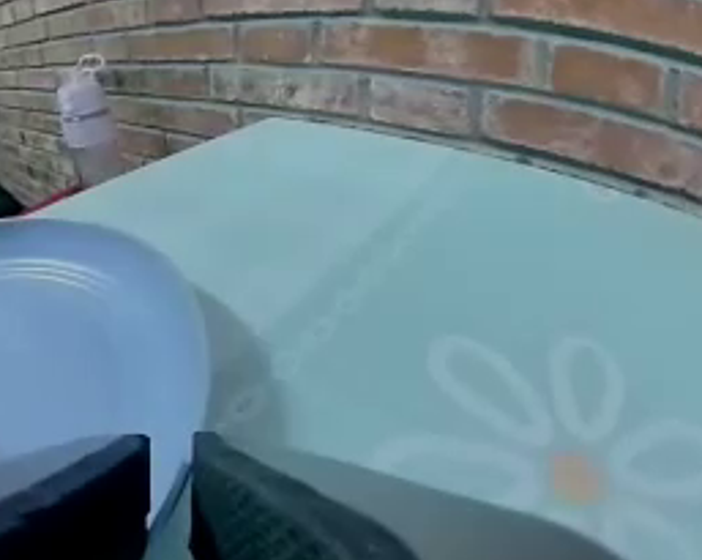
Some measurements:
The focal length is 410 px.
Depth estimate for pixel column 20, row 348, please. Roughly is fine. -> Approximately 152 mm
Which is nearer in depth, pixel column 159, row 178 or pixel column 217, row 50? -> Pixel column 159, row 178
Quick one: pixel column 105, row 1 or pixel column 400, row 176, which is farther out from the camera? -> Pixel column 105, row 1
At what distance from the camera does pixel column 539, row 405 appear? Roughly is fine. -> Approximately 188 mm
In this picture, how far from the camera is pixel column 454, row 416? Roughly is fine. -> Approximately 178 mm
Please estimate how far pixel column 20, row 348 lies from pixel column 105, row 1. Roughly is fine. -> Approximately 701 mm
